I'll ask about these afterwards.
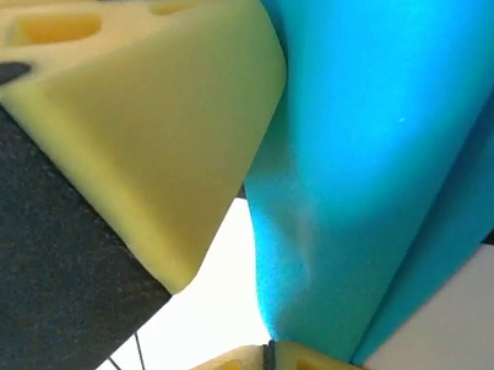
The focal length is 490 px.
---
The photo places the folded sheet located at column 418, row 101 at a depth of 5.4 centimeters.
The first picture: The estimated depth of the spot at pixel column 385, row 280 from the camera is 6.8 centimeters.
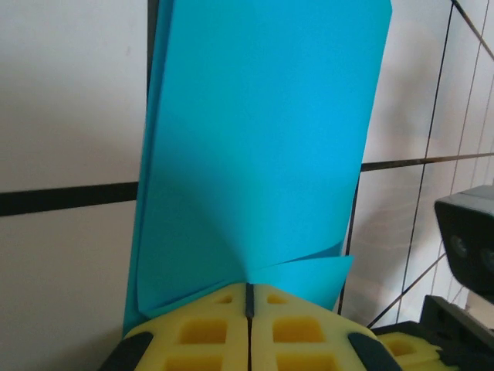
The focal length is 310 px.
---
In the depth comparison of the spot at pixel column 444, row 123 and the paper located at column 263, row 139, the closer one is the paper located at column 263, row 139.
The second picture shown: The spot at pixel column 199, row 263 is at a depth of 8.1 centimeters.
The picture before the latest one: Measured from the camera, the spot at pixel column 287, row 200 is 8.1 centimeters away.
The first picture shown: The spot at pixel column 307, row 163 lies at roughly 7.2 centimeters from the camera.
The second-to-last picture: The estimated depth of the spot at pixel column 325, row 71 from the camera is 6.4 centimeters.
